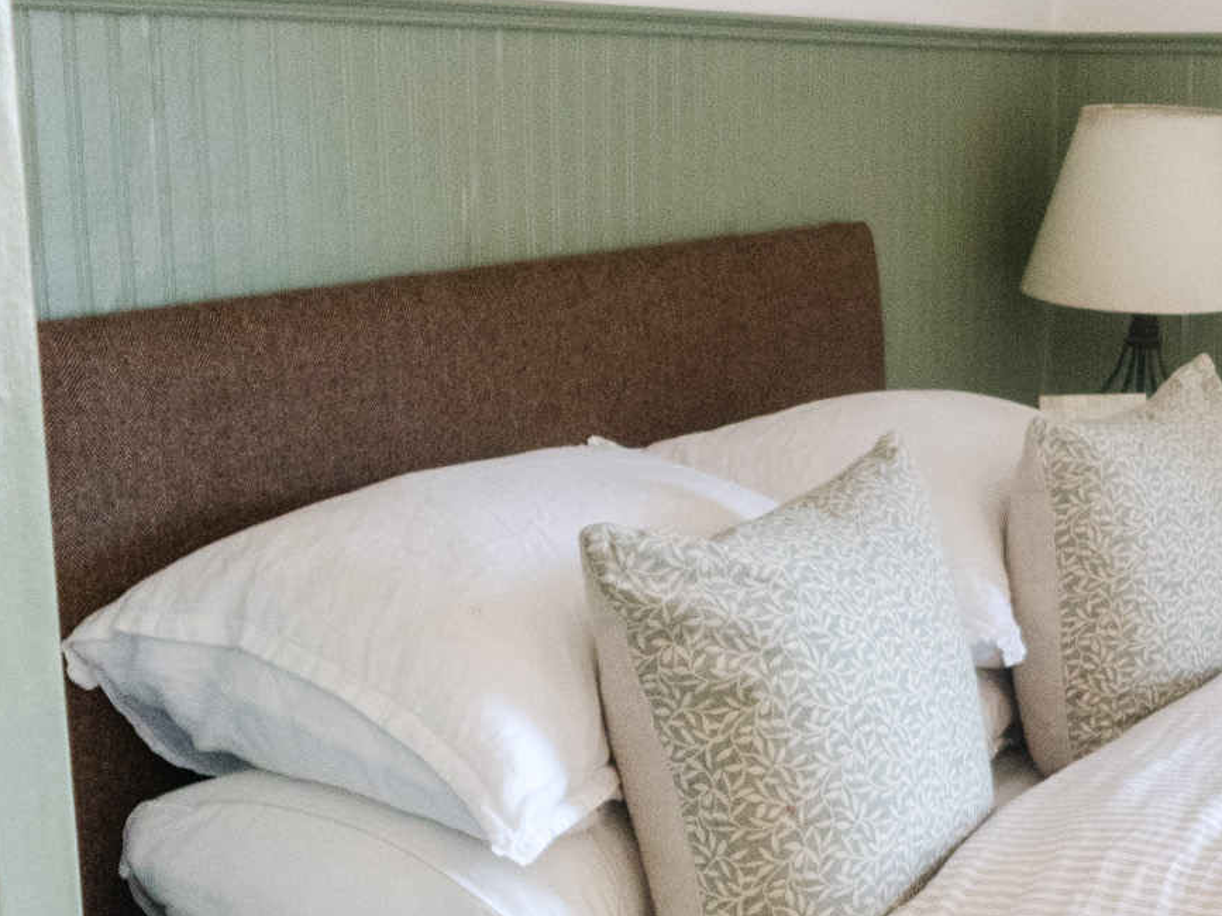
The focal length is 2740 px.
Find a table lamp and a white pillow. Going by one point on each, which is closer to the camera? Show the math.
Table lamp: pixel (1152, 229), depth ~ 346.1 cm
White pillow: pixel (402, 639), depth ~ 210.4 cm
Compare the depths: 210.4 < 346.1
Answer: white pillow
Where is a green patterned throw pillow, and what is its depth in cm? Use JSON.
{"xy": [788, 730], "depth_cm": 211.1}
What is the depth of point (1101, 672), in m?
2.686
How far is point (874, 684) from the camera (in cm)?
218.7
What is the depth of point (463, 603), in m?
2.135
